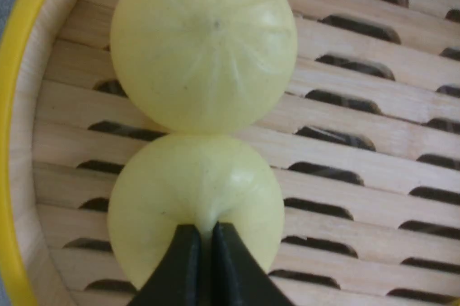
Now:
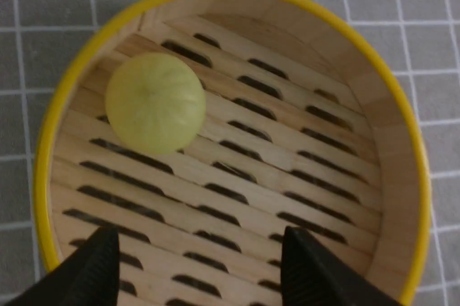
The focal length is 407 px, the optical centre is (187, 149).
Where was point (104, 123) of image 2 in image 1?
[112, 95]
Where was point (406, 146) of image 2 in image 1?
out of view
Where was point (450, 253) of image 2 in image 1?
out of view
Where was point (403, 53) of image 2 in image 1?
out of view
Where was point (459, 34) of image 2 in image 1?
out of view
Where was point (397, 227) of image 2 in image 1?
out of view
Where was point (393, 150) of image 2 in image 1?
out of view
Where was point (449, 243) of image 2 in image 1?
out of view
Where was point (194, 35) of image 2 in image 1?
out of view
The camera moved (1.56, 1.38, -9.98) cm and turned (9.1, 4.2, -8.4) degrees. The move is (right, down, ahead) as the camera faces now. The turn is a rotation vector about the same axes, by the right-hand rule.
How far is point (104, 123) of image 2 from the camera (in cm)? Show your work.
In image 1: (112, 95)
Lens distortion: small
With the camera's turn undone = (112, 95) rotated by (-9.1, -4.2, 8.4) degrees = (86, 147)
Disparity in y = 147 - 123 = 24 px
Pixels from centre = 147 - 149 = -2 px
Depth = (focal length × move down - pixels from centre × move ahead) / disparity = (407 × 1.38 - (-2) × (-9.98)) / 24 = (561.66 - 19.96) / 24 = 541.7 / 24 = 22.6 cm
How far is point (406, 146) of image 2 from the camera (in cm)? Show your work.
In image 1: out of view, so can't triangulate
Depth ≈ 24.2 cm
